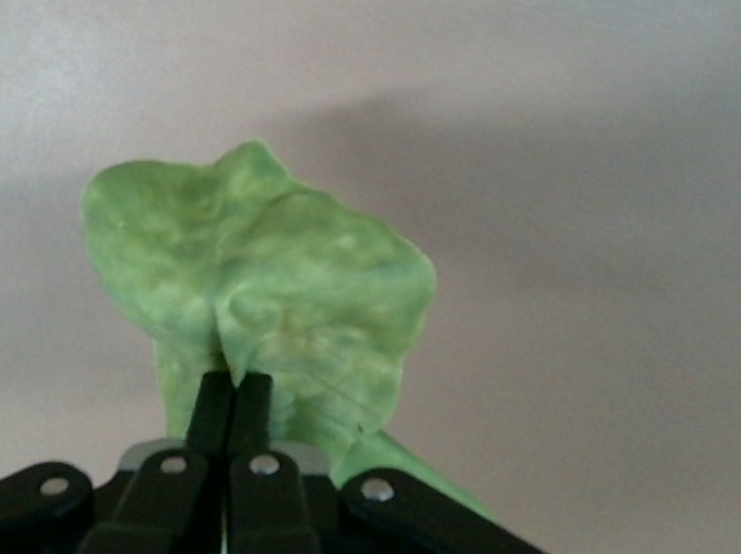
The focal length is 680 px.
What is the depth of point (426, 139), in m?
0.31
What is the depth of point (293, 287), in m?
0.15
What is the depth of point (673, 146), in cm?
31.2
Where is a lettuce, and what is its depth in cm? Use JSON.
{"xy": [240, 264], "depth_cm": 15.0}
